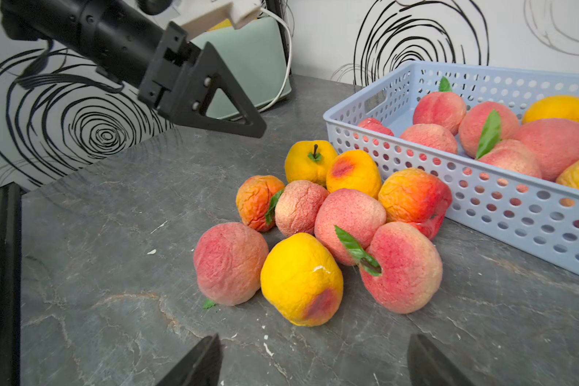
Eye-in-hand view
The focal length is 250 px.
From the camera, how far is the orange peach seen at [415, 197] (cm)? -> 23.0 cm.
The orange peach seen at [415, 197], left or right of the fingertips, and how much (cm)? -> 9.3 cm right to line up with the orange peach seen at [415, 197].
